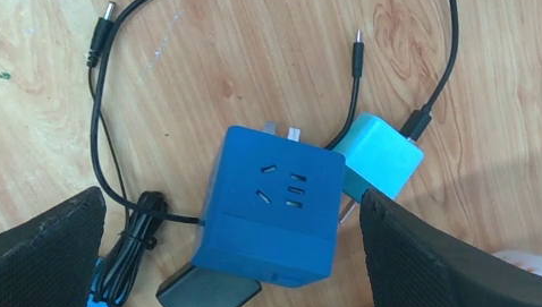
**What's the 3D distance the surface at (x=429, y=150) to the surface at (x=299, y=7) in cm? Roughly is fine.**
Approximately 12 cm

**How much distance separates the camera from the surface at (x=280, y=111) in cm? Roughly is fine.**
Approximately 28 cm

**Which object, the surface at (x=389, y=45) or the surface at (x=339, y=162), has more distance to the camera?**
The surface at (x=389, y=45)

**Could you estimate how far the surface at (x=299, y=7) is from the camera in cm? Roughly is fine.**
Approximately 27 cm

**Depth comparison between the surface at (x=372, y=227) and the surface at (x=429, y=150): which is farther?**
The surface at (x=429, y=150)

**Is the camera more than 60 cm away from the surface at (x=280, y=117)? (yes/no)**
No

